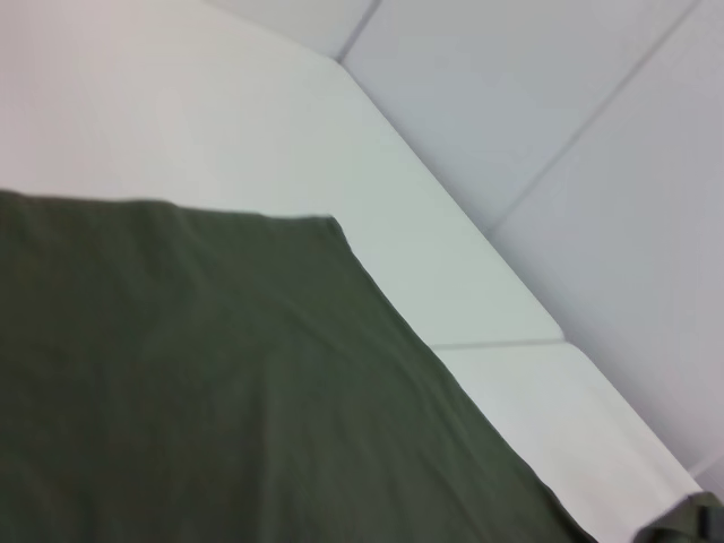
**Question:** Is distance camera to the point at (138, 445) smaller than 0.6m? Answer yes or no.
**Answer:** yes

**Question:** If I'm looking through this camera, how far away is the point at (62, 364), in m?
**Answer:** 0.360

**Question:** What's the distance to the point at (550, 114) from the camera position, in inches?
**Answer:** 36.3

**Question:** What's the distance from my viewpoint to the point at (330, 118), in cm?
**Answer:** 91.4

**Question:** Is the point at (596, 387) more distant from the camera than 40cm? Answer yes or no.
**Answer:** yes

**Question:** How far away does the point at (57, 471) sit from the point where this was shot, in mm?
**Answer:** 315

